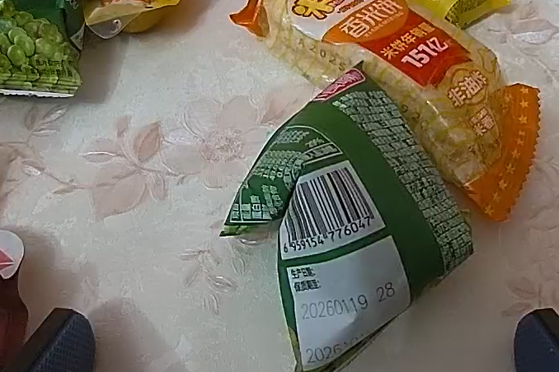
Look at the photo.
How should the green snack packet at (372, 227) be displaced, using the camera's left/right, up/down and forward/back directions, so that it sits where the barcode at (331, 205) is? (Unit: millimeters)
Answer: left: 8 millimetres, then up: 4 millimetres, then forward: 0 millimetres
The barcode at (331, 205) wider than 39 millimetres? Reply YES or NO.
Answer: NO
